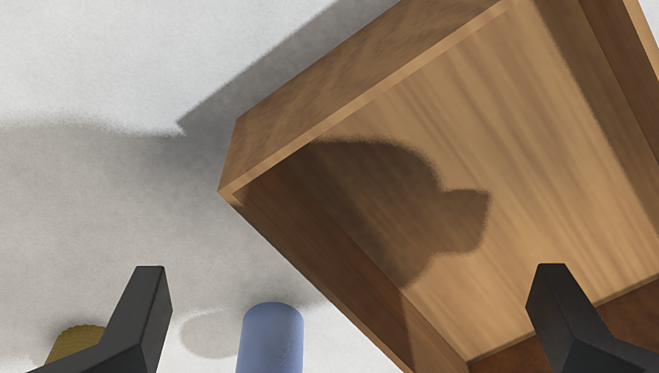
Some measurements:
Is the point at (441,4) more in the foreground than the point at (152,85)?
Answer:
Yep.
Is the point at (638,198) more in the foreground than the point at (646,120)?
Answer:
Nope.
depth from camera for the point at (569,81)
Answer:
146 mm.
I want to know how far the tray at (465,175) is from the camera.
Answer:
161 mm.
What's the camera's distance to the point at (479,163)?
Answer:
159 mm.
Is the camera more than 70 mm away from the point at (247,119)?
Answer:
Yep.
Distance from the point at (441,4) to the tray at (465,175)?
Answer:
57 mm.
